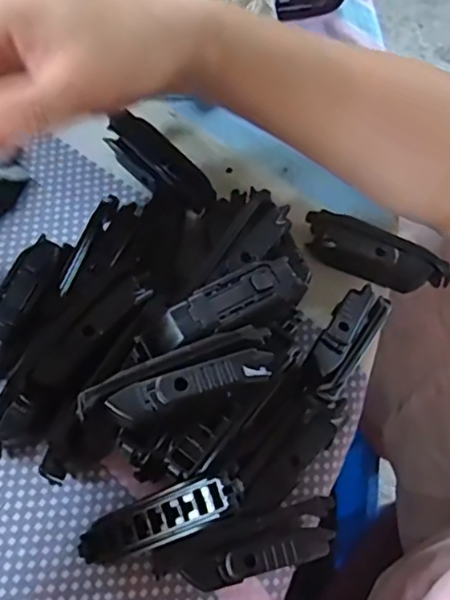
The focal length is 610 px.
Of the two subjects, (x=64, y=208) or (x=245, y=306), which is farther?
(x=64, y=208)

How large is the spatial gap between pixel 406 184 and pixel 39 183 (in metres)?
0.205

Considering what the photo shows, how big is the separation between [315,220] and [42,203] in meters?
0.153

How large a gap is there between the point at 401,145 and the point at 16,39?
0.187 m

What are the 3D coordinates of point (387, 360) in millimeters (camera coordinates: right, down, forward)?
(126, 47, 466)

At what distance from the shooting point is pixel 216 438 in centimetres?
25.3

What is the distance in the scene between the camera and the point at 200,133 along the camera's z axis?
362 millimetres

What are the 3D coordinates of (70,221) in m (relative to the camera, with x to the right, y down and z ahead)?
(-0.086, -0.043, 0.339)

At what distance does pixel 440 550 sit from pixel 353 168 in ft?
0.877

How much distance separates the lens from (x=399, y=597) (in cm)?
40.3

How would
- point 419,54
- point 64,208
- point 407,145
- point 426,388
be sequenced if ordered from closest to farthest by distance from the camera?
point 407,145
point 64,208
point 426,388
point 419,54

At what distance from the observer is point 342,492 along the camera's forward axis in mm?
888

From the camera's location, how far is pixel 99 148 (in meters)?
0.357

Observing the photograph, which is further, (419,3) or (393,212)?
(419,3)

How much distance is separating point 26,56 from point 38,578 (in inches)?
8.66

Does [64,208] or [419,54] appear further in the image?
[419,54]

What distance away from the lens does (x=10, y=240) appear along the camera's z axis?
1.086ft

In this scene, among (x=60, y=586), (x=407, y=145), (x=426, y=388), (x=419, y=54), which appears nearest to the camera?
(x=60, y=586)

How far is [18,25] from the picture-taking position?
0.778ft

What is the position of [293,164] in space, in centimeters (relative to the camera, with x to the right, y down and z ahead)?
(4.0, -8.0, 35.5)

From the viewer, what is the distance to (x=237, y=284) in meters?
0.256

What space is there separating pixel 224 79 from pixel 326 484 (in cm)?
19.4
